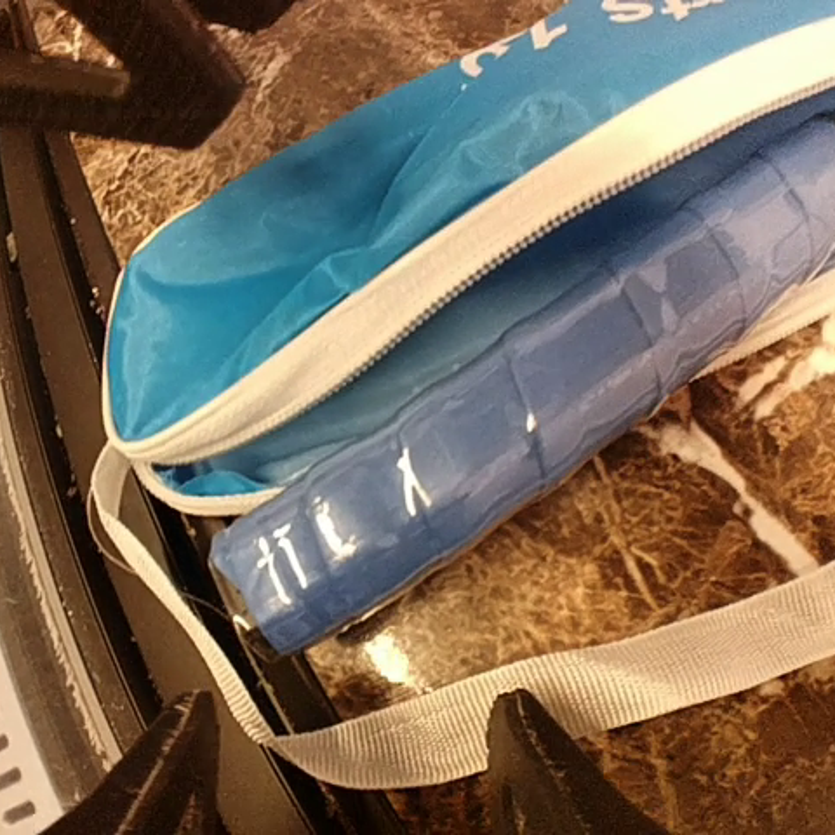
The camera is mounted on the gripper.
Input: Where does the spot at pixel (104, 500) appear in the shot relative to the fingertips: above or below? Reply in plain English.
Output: The spot at pixel (104, 500) appears above the fingertips in the shot.
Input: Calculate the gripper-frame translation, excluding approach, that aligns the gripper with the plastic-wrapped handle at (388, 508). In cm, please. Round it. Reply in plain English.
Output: 1 cm right and 3 cm up.
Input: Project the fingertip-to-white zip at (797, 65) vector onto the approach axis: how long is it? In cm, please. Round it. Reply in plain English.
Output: 3 cm from the fingertips.
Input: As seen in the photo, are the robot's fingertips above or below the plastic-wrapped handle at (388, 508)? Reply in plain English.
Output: In the photo, the robot's fingertips are below the plastic-wrapped handle at (388, 508).
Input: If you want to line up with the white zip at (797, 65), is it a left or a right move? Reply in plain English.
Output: Easy: right.
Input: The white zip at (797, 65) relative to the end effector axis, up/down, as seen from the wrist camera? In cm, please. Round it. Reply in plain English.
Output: 11 cm up relative to the gripper axis.
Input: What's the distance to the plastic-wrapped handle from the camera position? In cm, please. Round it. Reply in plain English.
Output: Approximately 9 cm.
